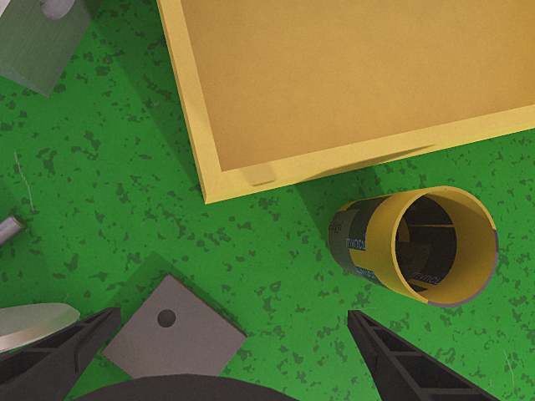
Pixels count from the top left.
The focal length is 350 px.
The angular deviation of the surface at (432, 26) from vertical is 90 degrees.
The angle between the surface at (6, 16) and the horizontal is 89 degrees.
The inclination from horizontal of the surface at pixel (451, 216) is 90 degrees.
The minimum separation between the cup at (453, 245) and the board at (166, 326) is 75 millimeters.
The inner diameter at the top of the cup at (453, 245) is 52 millimeters.
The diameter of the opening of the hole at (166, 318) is 11 millimeters.
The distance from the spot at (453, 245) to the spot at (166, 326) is 172 millimeters.
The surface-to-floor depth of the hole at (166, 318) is 6 millimeters.
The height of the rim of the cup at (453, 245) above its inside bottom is 81 millimeters.
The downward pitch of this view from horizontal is 79 degrees.
